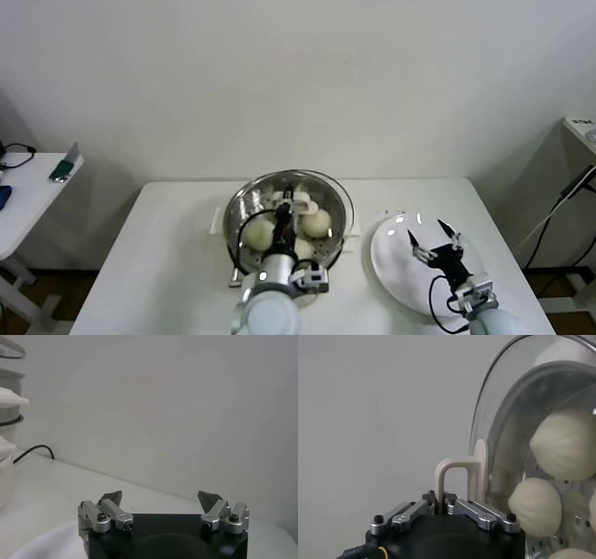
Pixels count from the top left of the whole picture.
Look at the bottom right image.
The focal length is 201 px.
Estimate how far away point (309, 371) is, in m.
0.532
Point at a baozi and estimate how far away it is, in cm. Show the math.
Location: (569, 444)
Edges: (550, 475), (591, 413)
Apparent span = √((591 - 550)² + (475 - 413)²) = 74 px
Physical span ≈ 7.5 cm
Distance = focal length × physical span / apparent span = 201 × 7.5 / 74 = 20.4 cm
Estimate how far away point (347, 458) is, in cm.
53.7
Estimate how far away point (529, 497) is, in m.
0.255
